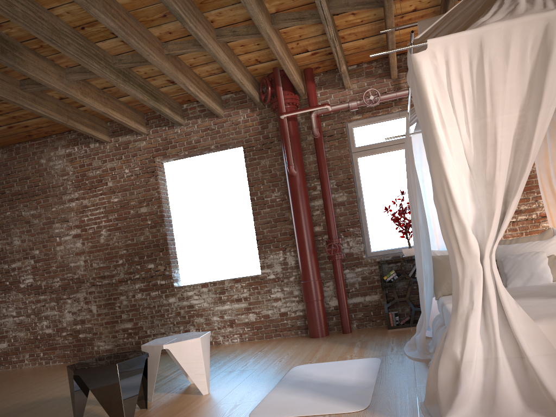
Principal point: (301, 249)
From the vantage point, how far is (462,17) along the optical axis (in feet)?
9.38

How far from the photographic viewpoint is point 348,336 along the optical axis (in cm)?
579

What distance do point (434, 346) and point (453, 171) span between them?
6.68ft

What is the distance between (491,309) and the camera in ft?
8.29

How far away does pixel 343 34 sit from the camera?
17.5 ft

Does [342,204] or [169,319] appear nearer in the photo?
[342,204]

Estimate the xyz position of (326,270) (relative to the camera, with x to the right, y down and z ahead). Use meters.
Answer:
(0.32, 0.26, 6.28)

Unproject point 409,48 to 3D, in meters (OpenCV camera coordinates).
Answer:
(0.58, -1.10, 2.60)

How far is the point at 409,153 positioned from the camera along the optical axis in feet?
14.3

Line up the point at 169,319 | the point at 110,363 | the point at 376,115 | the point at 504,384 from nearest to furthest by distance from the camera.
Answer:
the point at 504,384 → the point at 110,363 → the point at 376,115 → the point at 169,319

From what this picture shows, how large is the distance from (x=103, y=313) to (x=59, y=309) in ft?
2.39

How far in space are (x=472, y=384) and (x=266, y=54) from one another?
4.45 meters

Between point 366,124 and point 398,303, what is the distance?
2351 millimetres

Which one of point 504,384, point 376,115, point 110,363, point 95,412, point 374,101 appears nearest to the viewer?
point 504,384

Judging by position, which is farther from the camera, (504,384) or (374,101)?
(374,101)

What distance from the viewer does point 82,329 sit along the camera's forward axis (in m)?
7.05

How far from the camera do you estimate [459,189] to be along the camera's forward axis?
254cm

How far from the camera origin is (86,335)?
7034 millimetres

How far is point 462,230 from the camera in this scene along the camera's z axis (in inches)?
100

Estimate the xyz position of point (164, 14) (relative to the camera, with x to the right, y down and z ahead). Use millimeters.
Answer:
(-1297, -2204, 4482)

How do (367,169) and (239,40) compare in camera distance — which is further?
(367,169)

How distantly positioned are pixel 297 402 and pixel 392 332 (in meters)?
2.43

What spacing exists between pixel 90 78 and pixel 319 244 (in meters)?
3.37
